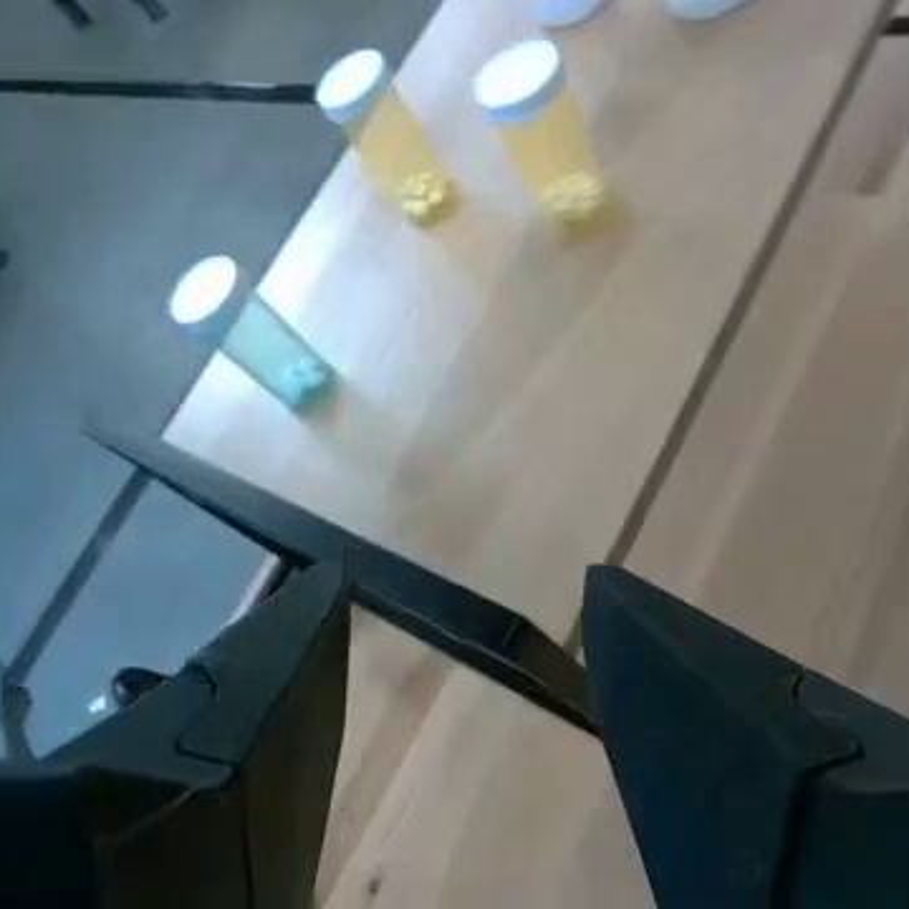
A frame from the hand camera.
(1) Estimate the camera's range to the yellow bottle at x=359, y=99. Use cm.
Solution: Approx. 27.2 centimeters
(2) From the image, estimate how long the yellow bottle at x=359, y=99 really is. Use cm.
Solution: Approx. 6.5 centimeters
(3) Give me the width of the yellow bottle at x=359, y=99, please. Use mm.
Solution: Approx. 25 millimeters
